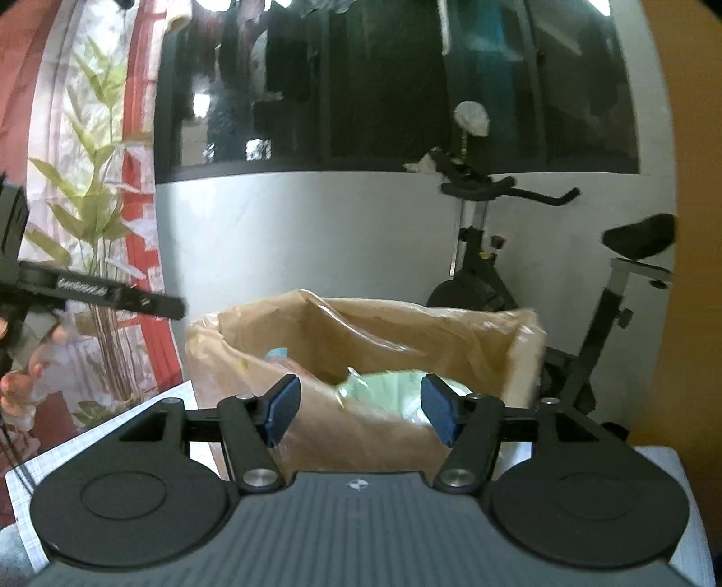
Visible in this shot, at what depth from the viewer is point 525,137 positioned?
1288mm

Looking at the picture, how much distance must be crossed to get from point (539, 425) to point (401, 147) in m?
1.648

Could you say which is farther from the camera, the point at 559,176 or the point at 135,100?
the point at 559,176

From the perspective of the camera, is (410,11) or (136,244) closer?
(136,244)

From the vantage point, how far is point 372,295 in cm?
147.0

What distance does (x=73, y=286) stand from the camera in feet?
0.481

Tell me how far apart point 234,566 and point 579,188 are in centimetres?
128.9

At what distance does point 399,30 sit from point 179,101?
1.225m

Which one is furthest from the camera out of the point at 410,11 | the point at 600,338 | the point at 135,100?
the point at 410,11

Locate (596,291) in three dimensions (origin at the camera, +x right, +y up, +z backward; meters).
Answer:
(0.830, 0.024, -0.959)

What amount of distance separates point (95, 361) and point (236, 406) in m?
0.779

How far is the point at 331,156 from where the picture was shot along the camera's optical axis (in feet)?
4.589

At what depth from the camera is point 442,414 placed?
0.096 meters

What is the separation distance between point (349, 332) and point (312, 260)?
958mm

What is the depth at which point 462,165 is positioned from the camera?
117.4 cm

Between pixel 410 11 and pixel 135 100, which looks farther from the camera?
pixel 410 11

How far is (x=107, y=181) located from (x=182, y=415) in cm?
81.4

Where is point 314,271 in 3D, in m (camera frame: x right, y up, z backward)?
(-0.176, 0.111, -1.342)

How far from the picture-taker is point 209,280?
1.167 metres

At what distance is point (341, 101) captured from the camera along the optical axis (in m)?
1.373

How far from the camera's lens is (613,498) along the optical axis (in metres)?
0.040

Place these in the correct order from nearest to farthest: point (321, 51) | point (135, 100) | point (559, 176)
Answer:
point (135, 100) → point (559, 176) → point (321, 51)

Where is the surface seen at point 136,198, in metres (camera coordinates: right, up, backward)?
(-0.564, 0.254, -0.694)
